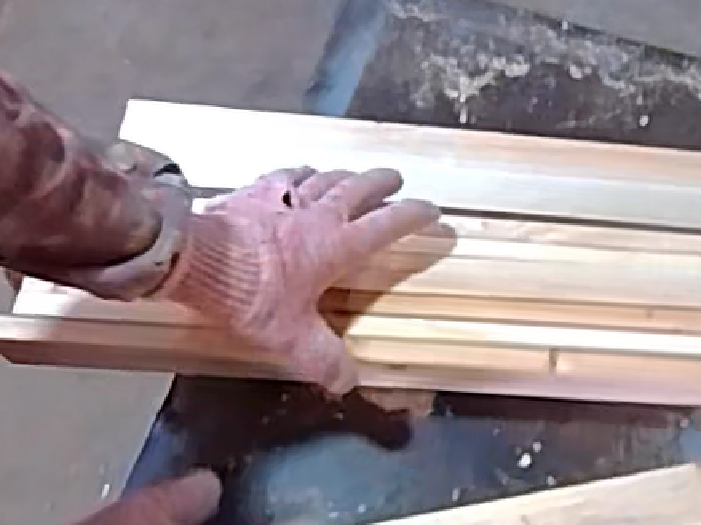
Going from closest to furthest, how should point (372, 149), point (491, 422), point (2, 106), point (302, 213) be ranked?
1. point (2, 106)
2. point (302, 213)
3. point (491, 422)
4. point (372, 149)

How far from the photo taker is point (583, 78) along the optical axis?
0.760 m

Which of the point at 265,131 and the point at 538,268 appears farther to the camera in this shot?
the point at 265,131

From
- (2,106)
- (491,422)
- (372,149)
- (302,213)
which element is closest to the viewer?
(2,106)

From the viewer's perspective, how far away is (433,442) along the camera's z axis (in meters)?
0.655

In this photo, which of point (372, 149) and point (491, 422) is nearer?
point (491, 422)

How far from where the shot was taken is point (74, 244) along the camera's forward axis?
0.507m

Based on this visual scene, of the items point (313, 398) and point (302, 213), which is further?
point (313, 398)

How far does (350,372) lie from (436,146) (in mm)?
218

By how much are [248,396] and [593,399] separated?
0.233 metres

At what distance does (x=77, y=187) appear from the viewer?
477 mm

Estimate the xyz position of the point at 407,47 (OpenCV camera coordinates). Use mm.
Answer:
(48, -178, 780)

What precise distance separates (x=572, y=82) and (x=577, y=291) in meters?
0.218

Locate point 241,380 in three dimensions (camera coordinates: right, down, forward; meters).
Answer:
(-0.072, 0.078, 0.671)

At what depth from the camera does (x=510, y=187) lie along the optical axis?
0.706m

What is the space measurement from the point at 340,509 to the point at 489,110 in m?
0.324

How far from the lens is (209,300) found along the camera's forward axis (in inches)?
21.53

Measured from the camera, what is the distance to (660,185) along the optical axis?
2.295 ft

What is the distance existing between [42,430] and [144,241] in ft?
2.796

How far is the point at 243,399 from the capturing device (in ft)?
2.197

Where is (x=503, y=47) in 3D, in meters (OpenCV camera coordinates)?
(0.127, -0.178, 0.776)

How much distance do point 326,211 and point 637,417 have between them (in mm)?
256

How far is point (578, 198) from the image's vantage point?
2.296ft
